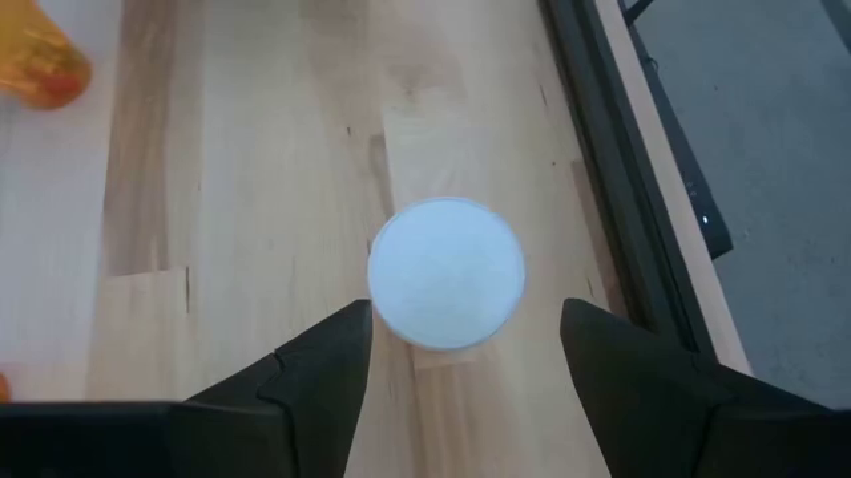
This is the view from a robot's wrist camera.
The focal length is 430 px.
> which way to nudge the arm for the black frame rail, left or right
In this image, the black frame rail sits on the gripper's right.
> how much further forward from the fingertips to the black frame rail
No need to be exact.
Depth-wise, along the approach, the black frame rail lies in front of the fingers by 10 cm.
